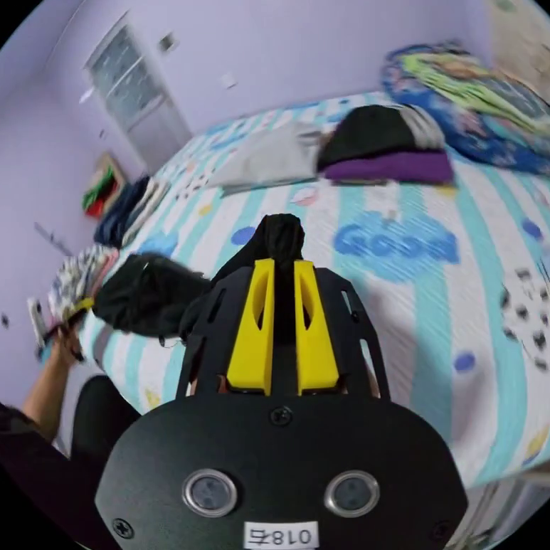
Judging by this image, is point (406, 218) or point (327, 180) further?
point (327, 180)

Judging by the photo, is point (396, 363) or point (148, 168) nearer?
point (396, 363)

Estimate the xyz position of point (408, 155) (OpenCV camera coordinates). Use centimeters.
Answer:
(32.8, -29.1, 36.9)

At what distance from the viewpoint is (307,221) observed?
0.464 m

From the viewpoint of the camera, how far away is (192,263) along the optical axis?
54.1cm

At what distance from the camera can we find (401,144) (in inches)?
14.37

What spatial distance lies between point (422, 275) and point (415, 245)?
0.070 meters

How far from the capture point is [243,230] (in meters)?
0.531

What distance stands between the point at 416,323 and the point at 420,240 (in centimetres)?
17.6

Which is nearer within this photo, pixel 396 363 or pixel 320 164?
pixel 396 363

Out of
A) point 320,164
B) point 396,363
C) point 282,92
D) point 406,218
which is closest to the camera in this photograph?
point 396,363

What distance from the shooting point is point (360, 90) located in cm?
91.0

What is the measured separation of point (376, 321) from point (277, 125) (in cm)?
113.6

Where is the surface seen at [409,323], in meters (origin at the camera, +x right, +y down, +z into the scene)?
(0.210, 0.079, 0.268)

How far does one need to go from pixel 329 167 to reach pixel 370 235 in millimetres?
233

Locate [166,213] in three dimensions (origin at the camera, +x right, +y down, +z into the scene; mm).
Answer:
(-487, -267, 793)

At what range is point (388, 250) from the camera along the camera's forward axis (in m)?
0.352

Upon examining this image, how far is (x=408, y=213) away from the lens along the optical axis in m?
0.374

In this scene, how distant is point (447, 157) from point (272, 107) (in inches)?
54.48

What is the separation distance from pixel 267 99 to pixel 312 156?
1.154m

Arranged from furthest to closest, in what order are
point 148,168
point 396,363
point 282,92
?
point 148,168, point 282,92, point 396,363

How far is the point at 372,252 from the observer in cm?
36.3

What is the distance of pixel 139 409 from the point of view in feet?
1.268
